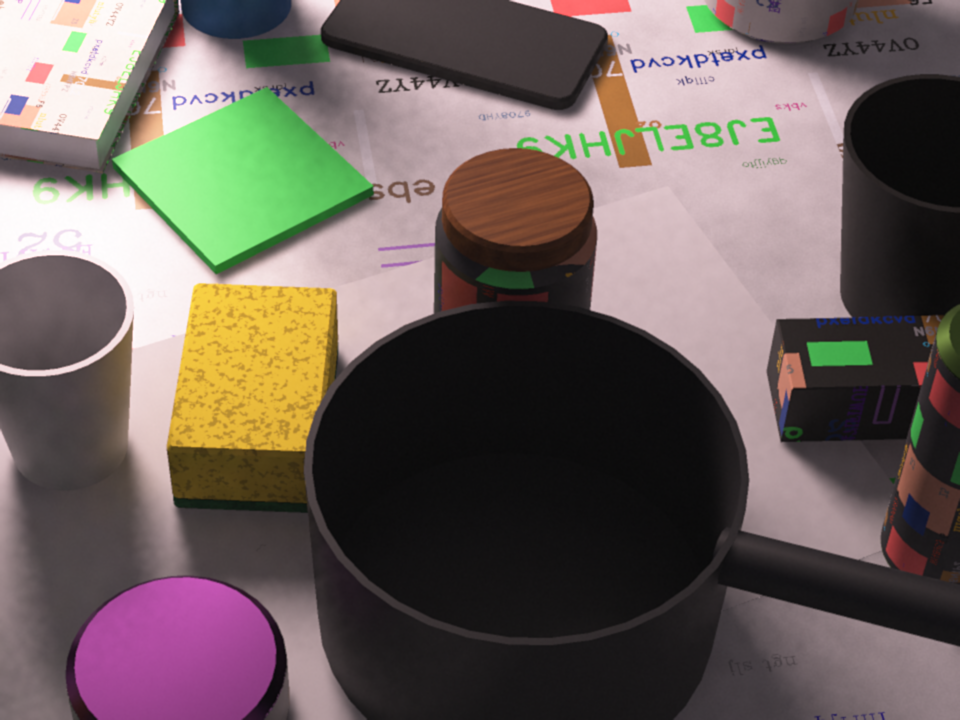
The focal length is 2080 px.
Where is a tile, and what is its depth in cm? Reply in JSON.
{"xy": [242, 179], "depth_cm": 102.6}
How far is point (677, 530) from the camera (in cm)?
88.9
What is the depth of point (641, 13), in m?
1.133
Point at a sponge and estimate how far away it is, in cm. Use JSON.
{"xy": [250, 395], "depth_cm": 88.6}
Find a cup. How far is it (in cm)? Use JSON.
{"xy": [78, 400], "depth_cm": 84.8}
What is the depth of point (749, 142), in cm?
106.4
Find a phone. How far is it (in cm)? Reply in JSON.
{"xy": [474, 44], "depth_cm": 109.8}
